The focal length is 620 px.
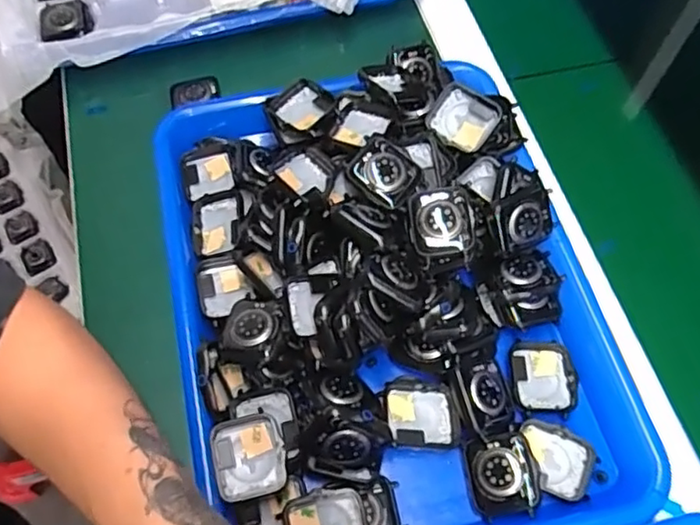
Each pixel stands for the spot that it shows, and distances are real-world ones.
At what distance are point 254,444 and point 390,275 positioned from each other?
0.120 metres

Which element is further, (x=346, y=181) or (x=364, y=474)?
(x=346, y=181)

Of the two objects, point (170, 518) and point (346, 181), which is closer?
point (170, 518)

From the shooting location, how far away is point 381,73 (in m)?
0.443

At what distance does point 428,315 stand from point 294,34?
292 millimetres

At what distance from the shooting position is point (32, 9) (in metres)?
0.473

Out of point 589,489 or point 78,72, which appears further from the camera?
point 78,72

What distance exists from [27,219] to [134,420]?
580 mm

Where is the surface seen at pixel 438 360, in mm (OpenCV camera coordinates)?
(52, 58, 365)

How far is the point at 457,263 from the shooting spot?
14.65 inches

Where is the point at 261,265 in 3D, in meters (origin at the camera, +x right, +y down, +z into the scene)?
(-0.057, 0.002, 0.392)

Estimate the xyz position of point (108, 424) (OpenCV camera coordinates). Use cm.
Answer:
(-11.5, 7.7, 28.6)

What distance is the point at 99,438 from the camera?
28.1cm

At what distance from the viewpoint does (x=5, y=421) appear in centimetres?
31.3

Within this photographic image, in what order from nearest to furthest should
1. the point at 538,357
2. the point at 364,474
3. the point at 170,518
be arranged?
the point at 170,518 → the point at 364,474 → the point at 538,357

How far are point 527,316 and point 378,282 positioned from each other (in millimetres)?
101

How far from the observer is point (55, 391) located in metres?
0.298

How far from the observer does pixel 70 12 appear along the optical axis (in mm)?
473

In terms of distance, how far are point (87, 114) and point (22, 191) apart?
0.387 metres

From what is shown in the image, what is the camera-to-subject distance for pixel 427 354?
1.204 ft

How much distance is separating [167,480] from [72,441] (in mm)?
55

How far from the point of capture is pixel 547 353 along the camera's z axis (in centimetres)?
38.8

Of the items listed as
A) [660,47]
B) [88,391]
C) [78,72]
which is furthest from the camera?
[660,47]
